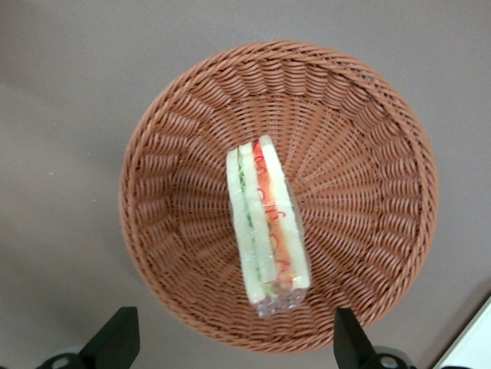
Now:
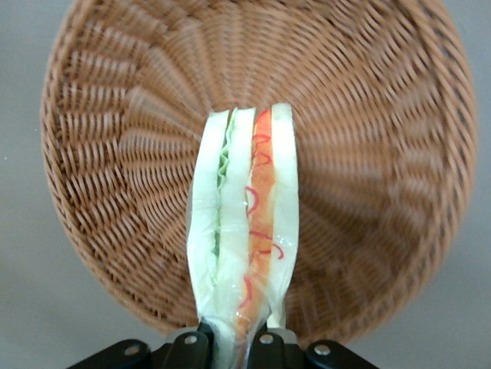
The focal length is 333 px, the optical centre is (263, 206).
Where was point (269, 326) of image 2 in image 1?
moved
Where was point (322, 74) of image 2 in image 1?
[341, 155]
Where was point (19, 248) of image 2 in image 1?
[48, 253]
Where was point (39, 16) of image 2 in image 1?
[112, 63]
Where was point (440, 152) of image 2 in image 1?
[414, 222]
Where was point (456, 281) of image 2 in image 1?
[405, 299]
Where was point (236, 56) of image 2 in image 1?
[281, 130]
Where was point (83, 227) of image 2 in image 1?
[144, 246]
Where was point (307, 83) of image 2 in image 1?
[330, 159]
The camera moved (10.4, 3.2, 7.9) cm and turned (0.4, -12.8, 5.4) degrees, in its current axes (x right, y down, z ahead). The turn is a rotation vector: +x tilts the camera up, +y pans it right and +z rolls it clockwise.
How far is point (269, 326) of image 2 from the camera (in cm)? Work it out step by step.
Match in image 1: it moved, so can't triangulate
Depth ≈ 12.5 cm
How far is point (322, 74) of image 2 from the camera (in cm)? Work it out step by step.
Match in image 1: (341, 155)
Lens distortion: small
Without the rotation = (341, 155) rotated by (-0.4, 12.8, -5.4) degrees = (419, 142)
Disparity in x = 419 − 322 = 97 px
Pixels from centre = 419 − 263 = 156 px
Depth = (focal length × move right − pixels from centre × move ahead) ÷ disparity = (333 × 10.4 − 156 × 7.9) ÷ 97 = (3463.2 − 1232.4) ÷ 97 = 2230.8 ÷ 97 = 23.0 cm
